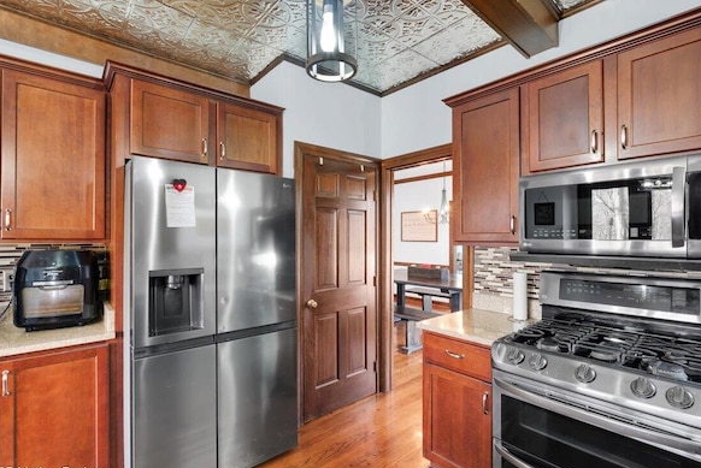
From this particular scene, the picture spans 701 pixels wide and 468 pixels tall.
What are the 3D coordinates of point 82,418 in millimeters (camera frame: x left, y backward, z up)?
(1411, -1945, -972)

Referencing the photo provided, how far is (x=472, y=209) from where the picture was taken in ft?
7.56

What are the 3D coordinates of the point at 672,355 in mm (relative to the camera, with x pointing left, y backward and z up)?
(-1284, -1457, -485)

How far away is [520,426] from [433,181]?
5.95 meters

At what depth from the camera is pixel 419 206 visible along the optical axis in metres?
7.51

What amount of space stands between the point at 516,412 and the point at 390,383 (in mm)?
1823

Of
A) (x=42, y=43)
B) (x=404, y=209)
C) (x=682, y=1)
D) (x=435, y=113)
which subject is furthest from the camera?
(x=404, y=209)

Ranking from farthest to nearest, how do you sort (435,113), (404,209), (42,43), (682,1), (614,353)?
(404,209) > (435,113) > (42,43) > (682,1) > (614,353)

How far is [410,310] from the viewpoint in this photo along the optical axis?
475 cm

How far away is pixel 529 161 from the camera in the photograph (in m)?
2.05

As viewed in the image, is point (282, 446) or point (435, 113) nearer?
point (282, 446)

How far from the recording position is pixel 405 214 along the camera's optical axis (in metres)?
7.81

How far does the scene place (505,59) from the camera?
8.29 feet

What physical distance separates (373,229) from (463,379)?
1.60 meters

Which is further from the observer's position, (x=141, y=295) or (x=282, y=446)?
(x=282, y=446)

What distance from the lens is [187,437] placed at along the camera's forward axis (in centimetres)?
199

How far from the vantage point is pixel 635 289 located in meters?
1.81

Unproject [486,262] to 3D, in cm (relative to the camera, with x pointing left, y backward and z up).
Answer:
(-96, -260, -21)

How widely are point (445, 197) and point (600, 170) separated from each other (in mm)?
4803

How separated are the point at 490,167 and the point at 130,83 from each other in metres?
2.09

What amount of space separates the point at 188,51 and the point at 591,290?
2.96 meters

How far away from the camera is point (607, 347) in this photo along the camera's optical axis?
1582 millimetres

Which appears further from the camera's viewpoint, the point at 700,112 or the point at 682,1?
the point at 682,1
